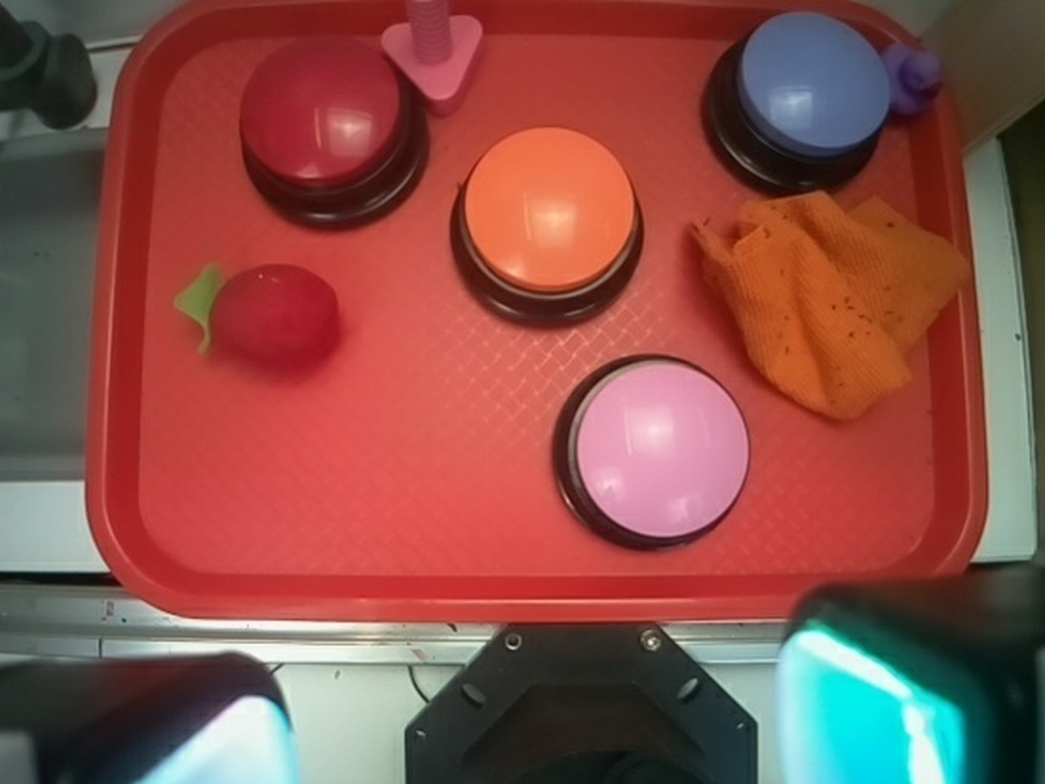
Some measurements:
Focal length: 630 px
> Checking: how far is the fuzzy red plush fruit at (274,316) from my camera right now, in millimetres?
244 mm.
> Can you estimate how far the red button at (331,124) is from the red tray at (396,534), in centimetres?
17.7 cm.
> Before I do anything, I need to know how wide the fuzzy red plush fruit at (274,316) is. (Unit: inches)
1.5 in.
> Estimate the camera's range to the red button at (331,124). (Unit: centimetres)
25.6 cm.
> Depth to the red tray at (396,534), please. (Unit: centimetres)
27.9 cm.
